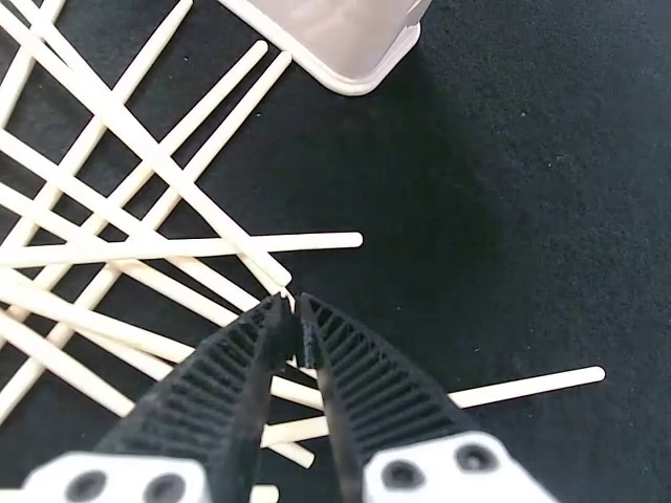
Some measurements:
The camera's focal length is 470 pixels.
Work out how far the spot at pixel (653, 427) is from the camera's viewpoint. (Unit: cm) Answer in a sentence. The spot at pixel (653, 427) lies at roughly 19.8 cm from the camera.
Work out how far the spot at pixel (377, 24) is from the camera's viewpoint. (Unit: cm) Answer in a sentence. The spot at pixel (377, 24) lies at roughly 18.3 cm from the camera.
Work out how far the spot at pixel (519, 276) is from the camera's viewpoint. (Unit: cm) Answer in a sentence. The spot at pixel (519, 276) lies at roughly 20.5 cm from the camera.
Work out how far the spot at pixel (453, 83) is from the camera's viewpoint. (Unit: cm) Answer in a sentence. The spot at pixel (453, 83) lies at roughly 23.2 cm from the camera.
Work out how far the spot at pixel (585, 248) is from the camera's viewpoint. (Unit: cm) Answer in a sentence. The spot at pixel (585, 248) lies at roughly 22.0 cm from the camera.
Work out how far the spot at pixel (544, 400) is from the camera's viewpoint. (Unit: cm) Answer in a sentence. The spot at pixel (544, 400) lies at roughly 18.9 cm from the camera.
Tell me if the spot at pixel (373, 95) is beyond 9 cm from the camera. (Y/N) Y
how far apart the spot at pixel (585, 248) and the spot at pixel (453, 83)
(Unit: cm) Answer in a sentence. A straight line from the spot at pixel (585, 248) to the spot at pixel (453, 83) would be 9.9 cm long.
